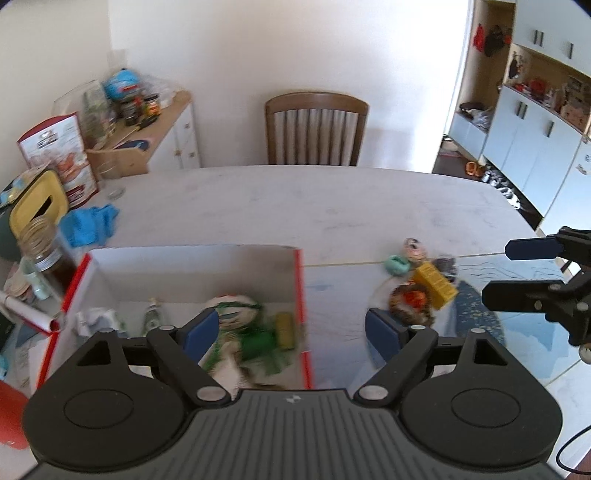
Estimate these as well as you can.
Q1. The green-and-white toy at [236, 314] — depth? A rough figure will do.
A1. 0.30 meters from the camera.

Q2. How far off is the sideboard at [163, 126] from whoever took this picture? A rough figure will do.
A2. 0.79 meters from the camera.

Q3. How far would I have to move to get from the blue mat at [480, 314] to the green-and-white toy at [236, 314] in a straight line? A rough figure will do.
A3. About 0.37 meters.

Q4. is the blue mat at [480, 314] more distant from the lens than the wooden chair at [316, 127]
A4. No.

Q5. What's the depth of the yellow box at [436, 283] in this frame? A rough figure will do.
A5. 0.37 meters or so.

Q6. The white table at [296, 207] to the sideboard at [163, 126], how far? A rough figure will do.
A6. Roughly 0.61 meters.

